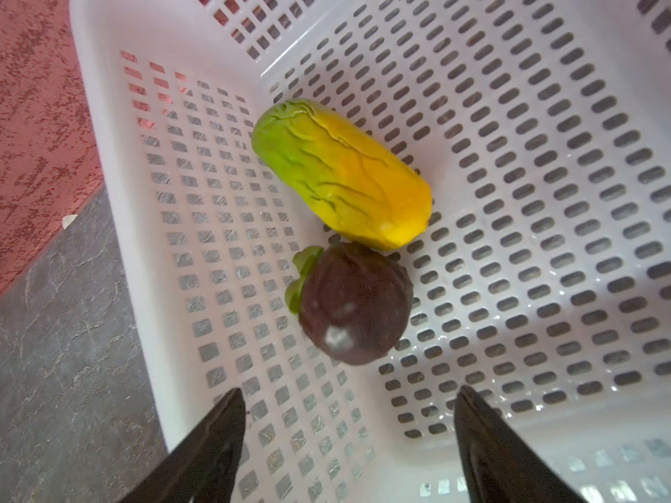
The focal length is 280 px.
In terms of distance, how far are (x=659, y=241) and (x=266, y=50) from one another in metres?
0.26

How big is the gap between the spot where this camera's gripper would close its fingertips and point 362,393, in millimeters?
92

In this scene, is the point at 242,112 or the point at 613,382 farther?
the point at 242,112

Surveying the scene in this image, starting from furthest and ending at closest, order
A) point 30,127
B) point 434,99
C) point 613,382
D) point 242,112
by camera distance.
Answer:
point 30,127 → point 242,112 → point 434,99 → point 613,382

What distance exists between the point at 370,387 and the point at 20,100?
0.36m

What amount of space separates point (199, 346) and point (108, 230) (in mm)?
285

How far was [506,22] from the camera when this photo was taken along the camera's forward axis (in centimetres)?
15.2

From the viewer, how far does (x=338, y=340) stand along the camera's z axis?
13.6 centimetres

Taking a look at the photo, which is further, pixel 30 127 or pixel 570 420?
pixel 30 127

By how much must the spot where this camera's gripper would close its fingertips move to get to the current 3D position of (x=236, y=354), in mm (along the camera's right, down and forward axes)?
(-49, -3, 39)

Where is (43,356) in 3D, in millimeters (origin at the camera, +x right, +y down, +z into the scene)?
(-373, 125, 378)

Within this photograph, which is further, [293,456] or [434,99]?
[434,99]

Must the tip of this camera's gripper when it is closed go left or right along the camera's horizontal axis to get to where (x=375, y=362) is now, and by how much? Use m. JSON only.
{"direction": "right", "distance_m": 0.024}

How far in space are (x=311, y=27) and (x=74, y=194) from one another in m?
0.35

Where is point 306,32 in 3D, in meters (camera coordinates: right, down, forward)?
(-0.021, -0.150, 0.203)

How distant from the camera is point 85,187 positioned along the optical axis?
1.147ft

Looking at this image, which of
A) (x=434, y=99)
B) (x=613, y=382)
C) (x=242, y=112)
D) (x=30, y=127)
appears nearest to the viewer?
(x=613, y=382)

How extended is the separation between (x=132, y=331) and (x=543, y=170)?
37.5 cm

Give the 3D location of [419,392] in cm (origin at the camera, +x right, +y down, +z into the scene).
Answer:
(5.1, 8.0, 17.1)

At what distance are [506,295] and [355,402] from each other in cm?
10.5

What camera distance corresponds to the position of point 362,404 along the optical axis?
17.7 cm

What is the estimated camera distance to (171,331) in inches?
4.70

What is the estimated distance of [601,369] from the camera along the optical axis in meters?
0.13

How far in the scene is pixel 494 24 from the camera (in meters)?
0.15

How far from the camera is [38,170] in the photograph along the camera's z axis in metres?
0.31

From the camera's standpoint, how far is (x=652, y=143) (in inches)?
4.91

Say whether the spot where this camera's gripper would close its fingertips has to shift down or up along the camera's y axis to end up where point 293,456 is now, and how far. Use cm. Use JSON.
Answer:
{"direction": "down", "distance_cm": 4.1}
